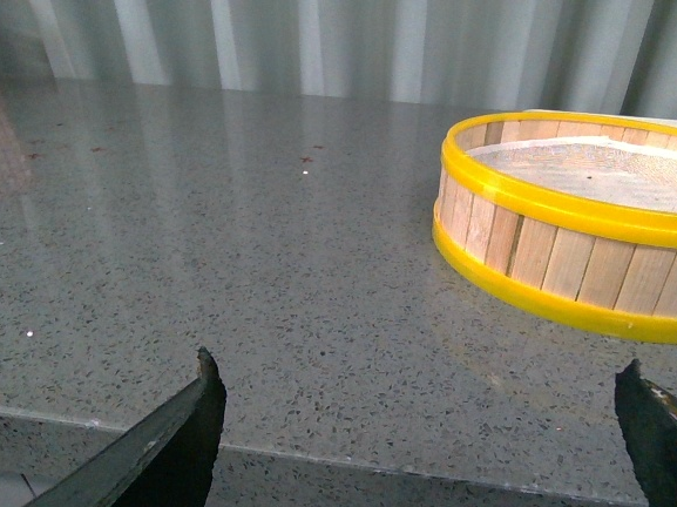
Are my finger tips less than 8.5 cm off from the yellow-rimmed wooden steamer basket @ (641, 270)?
No.
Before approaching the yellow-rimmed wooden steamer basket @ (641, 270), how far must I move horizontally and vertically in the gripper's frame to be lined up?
11.6 cm to the right, 3.2 cm down.
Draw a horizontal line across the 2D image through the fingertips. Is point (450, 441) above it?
No.
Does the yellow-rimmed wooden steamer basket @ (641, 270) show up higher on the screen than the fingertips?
Yes.
